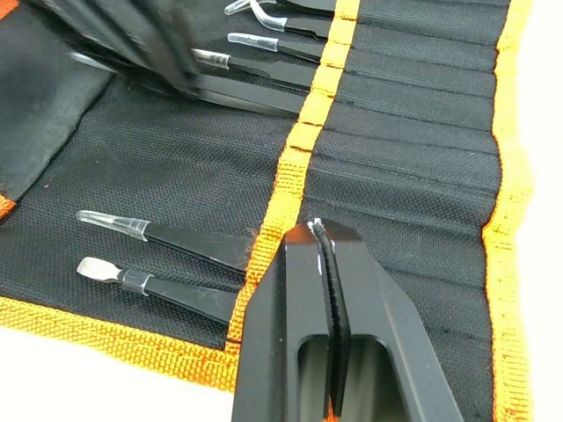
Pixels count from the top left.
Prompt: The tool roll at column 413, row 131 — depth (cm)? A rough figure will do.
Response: 13 cm.

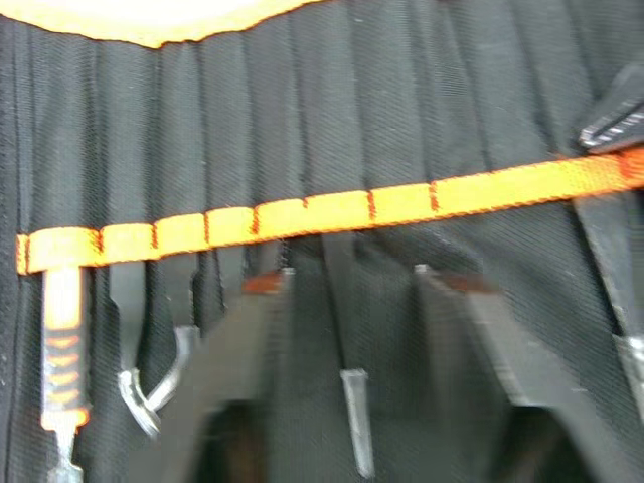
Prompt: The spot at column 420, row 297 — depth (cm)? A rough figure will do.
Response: 10 cm.

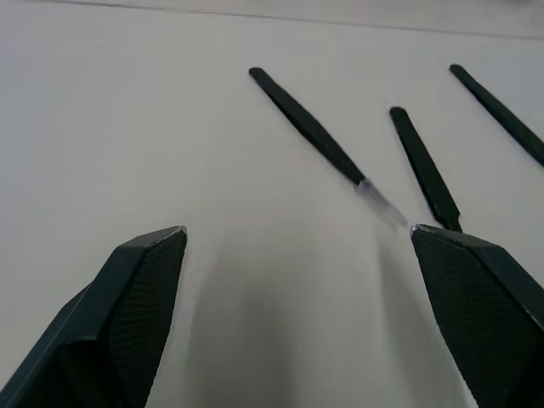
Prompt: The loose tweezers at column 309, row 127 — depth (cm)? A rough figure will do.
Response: 15 cm.

